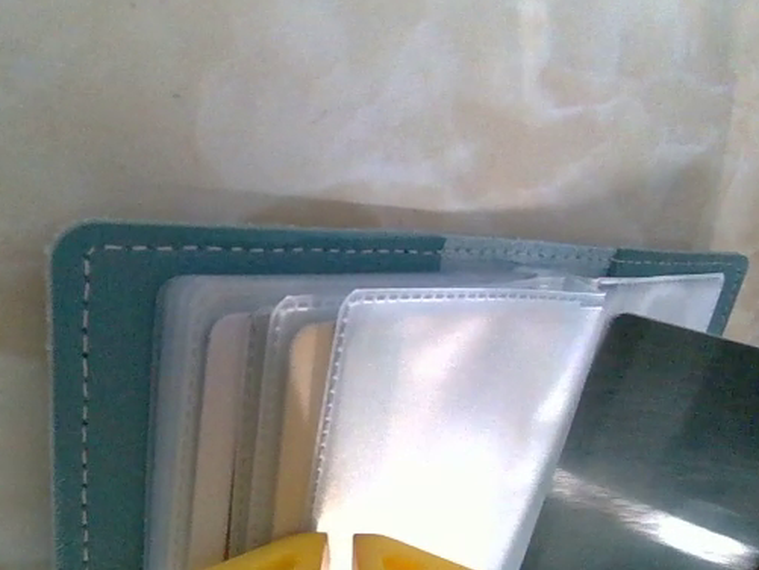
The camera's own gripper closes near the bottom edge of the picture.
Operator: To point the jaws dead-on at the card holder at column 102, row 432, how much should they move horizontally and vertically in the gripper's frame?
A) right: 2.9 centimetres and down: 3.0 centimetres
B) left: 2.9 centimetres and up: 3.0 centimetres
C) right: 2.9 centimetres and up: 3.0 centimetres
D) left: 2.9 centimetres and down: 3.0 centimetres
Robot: B) left: 2.9 centimetres and up: 3.0 centimetres
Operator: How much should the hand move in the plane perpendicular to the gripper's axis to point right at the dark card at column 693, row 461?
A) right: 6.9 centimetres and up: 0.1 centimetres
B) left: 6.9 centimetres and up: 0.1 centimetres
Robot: A) right: 6.9 centimetres and up: 0.1 centimetres
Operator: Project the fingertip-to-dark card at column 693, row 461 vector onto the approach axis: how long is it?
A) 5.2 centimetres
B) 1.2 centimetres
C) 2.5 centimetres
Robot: C) 2.5 centimetres
